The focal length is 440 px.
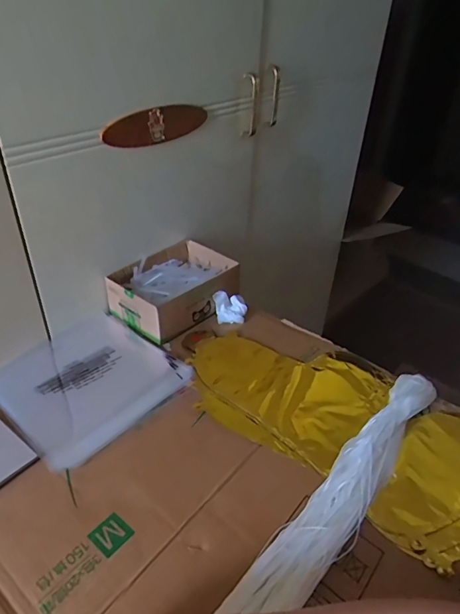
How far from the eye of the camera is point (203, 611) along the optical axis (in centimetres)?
39.8

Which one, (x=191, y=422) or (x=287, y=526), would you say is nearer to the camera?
(x=287, y=526)

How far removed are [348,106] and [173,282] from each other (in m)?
0.802

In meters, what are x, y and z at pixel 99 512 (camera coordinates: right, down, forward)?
(-0.135, 0.211, 0.457)

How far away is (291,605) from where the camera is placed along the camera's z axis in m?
0.391

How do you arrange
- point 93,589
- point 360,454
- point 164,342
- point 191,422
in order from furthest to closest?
point 164,342 → point 191,422 → point 360,454 → point 93,589

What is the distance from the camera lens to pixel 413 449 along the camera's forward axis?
0.548 meters

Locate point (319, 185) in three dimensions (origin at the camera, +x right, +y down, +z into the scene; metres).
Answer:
(0.290, -0.393, 1.436)

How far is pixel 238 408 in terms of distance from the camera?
0.576 m

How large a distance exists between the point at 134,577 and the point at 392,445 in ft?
1.020

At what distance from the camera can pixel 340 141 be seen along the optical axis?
4.298ft

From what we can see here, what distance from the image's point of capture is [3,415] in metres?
0.552

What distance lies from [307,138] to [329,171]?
0.133 meters

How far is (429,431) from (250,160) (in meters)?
0.571

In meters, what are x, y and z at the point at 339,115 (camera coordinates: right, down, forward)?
(0.305, -0.534, 1.238)

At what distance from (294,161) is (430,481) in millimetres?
1149

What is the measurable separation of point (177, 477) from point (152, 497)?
3.4 cm

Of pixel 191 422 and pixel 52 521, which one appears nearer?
pixel 52 521

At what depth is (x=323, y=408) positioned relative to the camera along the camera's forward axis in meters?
0.593

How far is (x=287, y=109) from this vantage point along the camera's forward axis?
54.52 inches

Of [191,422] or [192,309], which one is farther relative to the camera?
[192,309]

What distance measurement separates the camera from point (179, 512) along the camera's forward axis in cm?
46.0

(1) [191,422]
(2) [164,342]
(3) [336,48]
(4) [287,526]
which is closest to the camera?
(4) [287,526]
